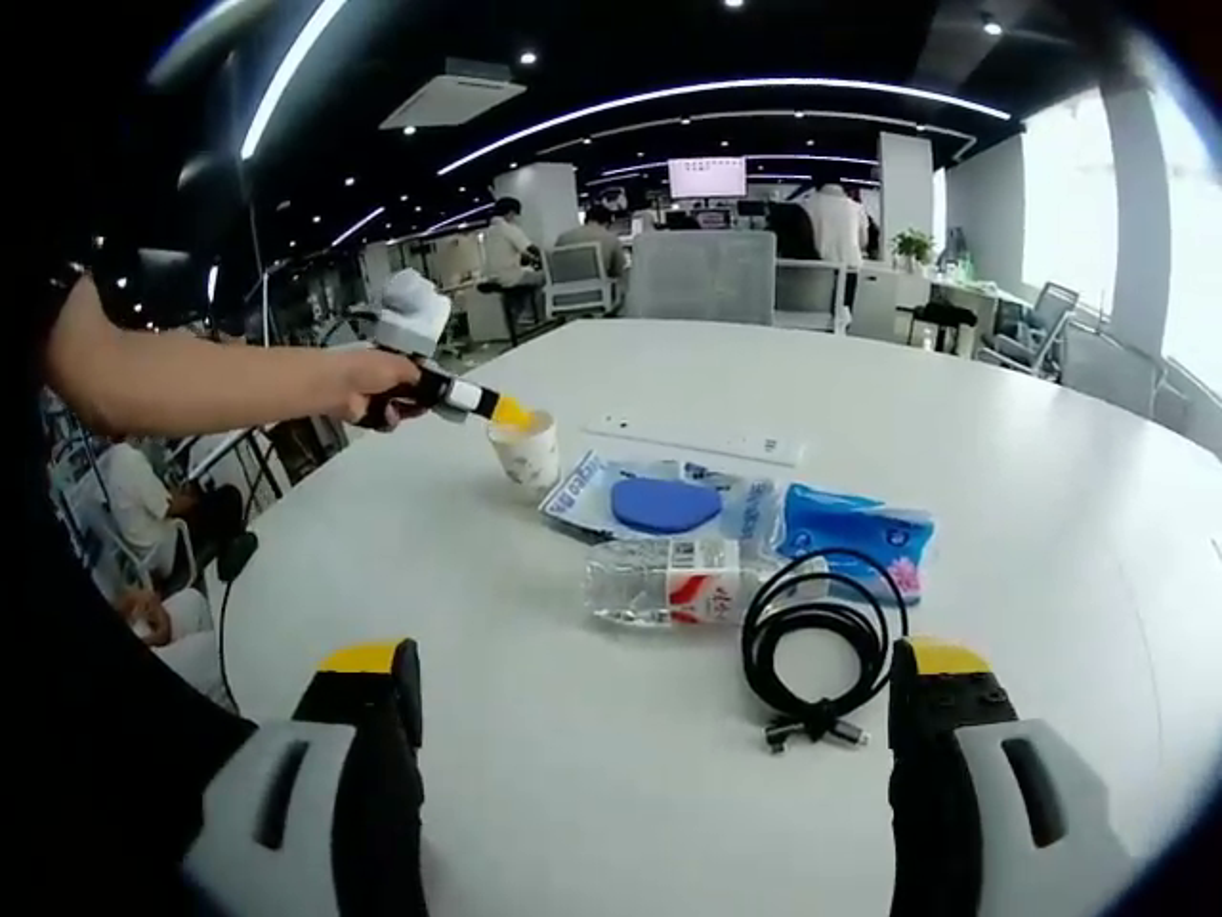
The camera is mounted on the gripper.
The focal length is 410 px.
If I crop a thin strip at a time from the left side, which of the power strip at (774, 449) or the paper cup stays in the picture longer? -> the power strip
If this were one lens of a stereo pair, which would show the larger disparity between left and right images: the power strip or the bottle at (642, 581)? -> the bottle
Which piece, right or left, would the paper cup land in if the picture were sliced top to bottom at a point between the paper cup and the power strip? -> left
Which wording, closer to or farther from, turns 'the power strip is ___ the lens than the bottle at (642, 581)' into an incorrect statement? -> closer to
